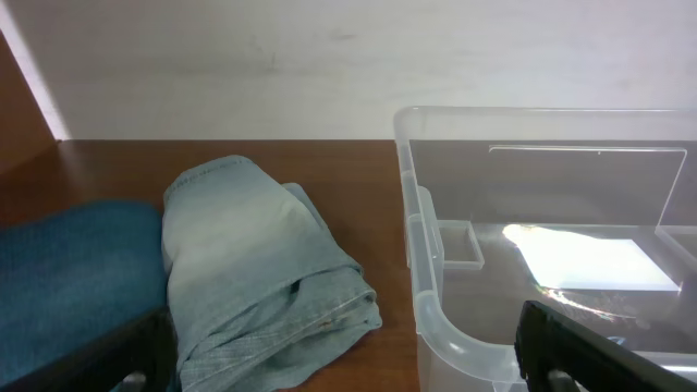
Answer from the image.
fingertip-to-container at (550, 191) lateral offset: 216mm to the right
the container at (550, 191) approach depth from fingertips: 273mm
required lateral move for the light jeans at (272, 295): left
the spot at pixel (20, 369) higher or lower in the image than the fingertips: lower
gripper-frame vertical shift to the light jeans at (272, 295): 108mm down
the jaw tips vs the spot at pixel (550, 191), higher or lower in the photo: lower
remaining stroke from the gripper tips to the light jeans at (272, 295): 131mm
